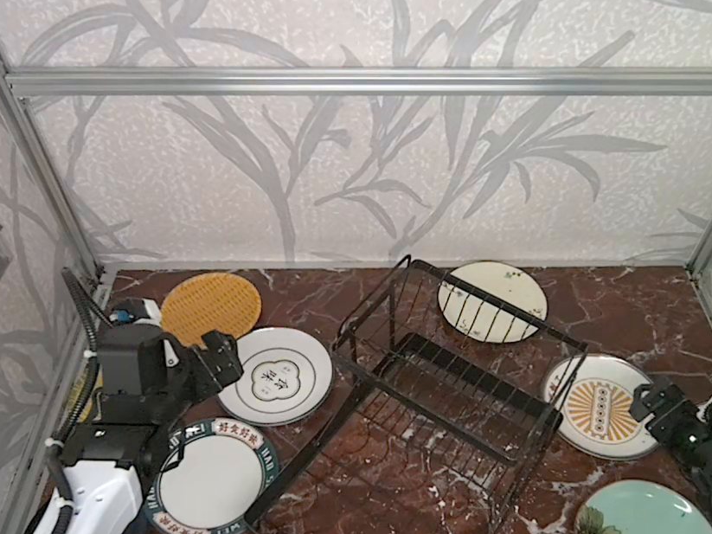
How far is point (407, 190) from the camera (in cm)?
116.4
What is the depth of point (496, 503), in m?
0.939
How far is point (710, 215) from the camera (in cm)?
120.5
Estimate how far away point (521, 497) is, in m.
0.940
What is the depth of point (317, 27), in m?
0.931
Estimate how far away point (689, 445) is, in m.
0.768
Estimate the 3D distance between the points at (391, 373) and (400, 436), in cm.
11.4
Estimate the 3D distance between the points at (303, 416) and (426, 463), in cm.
20.9
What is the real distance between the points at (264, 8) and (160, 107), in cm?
24.2
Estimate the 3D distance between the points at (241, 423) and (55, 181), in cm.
53.9
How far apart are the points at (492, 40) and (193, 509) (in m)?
0.821
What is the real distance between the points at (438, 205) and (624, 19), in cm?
42.2
